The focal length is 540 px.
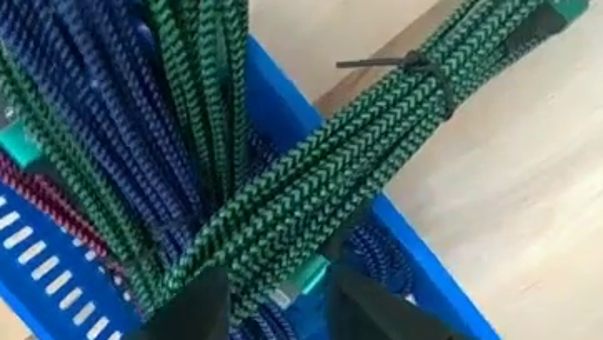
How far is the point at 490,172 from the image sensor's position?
0.203 m

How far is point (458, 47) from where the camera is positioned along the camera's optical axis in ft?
0.487

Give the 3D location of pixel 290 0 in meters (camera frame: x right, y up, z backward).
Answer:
(-0.005, 0.059, -0.193)

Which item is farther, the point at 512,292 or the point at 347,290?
the point at 512,292

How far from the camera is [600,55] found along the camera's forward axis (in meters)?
0.192

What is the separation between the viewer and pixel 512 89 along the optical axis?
195 mm

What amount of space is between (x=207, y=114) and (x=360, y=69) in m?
0.083

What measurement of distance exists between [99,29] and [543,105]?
0.494ft

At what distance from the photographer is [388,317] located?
3.20 inches

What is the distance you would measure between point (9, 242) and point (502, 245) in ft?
0.582

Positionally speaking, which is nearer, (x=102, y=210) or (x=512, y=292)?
(x=102, y=210)

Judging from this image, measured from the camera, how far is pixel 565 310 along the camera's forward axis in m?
0.213

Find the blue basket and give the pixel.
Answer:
(64, 330)

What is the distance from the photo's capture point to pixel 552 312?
21.4 centimetres

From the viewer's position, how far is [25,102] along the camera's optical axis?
11.9cm

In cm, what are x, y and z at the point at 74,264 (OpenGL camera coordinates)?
(-8.5, -3.5, -19.0)

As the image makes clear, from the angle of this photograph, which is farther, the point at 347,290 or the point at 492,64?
the point at 492,64

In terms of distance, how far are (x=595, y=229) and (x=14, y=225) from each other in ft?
0.678
